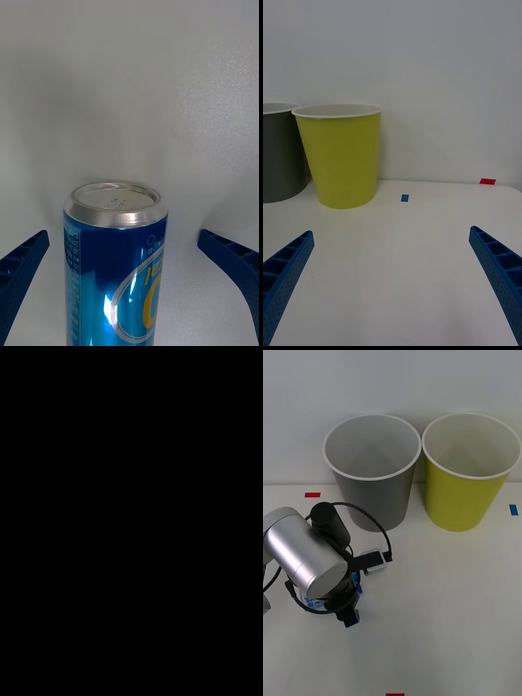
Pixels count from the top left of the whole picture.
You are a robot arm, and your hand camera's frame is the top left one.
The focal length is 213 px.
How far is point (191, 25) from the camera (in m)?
0.111
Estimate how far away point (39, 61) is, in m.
0.125
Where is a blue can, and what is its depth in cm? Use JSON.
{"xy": [116, 264], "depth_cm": 8.9}
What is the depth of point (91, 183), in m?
0.136
